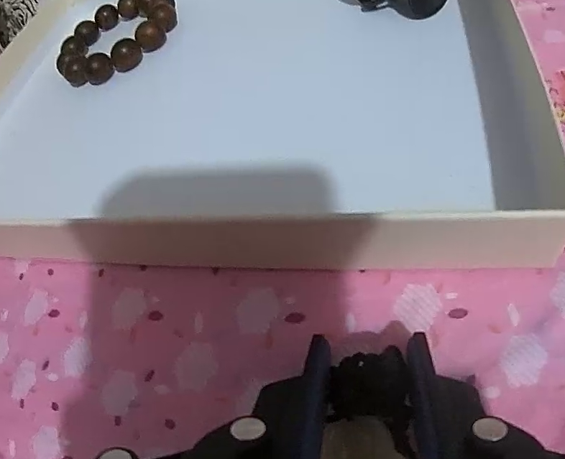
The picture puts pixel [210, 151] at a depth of 7.6 inches.
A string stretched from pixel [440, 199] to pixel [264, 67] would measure 4.7 inches.
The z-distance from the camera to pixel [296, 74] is 8.3 inches.
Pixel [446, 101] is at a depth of 7.0 inches.
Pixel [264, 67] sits 8.6 inches from the camera.
